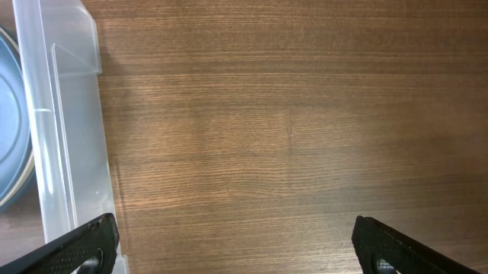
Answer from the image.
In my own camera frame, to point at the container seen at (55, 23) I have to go up.
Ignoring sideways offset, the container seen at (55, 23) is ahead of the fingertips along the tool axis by 0.109 m.
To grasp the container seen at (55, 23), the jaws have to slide left.
